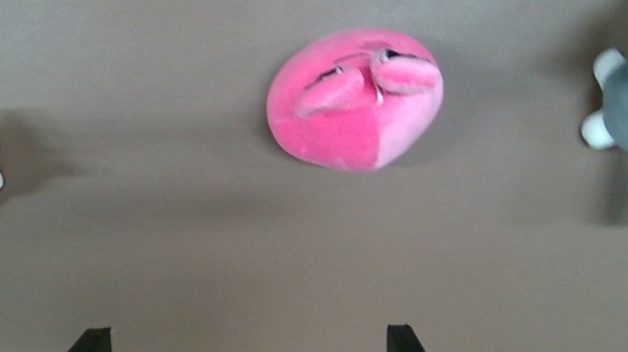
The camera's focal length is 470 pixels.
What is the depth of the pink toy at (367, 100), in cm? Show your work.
Actual size ~ 18.2 cm
Endpoints: (267, 100), (441, 100)
Size in pixels = 441 - 267 = 174 px
Depth = focal length * actual size / size in pixels = 470 * 18.2 / 174 = 49.2 cm
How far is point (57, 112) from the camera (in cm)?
62.0
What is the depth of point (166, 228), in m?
0.64
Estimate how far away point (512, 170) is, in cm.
57.8
